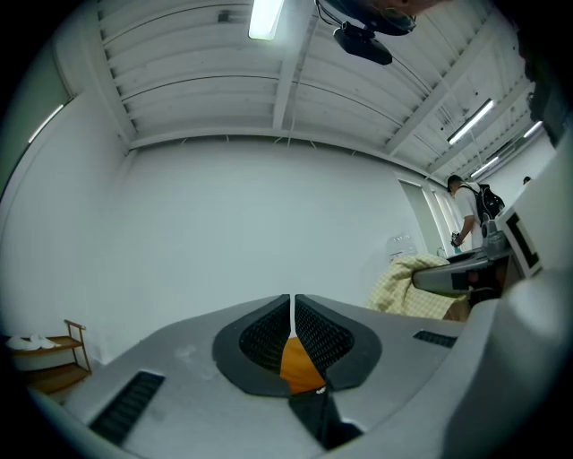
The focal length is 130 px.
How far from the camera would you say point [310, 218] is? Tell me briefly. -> Around 1.13 m.
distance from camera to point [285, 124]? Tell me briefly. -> Estimated at 1.28 m.
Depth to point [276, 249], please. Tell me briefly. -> Its depth is about 0.96 m.
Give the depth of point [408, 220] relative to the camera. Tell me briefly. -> Looks like 1.52 m.
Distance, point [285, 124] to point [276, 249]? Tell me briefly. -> About 1.35 m, straight-line.
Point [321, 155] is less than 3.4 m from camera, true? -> Yes.
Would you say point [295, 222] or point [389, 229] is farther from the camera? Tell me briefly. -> Point [389, 229] sits farther back.
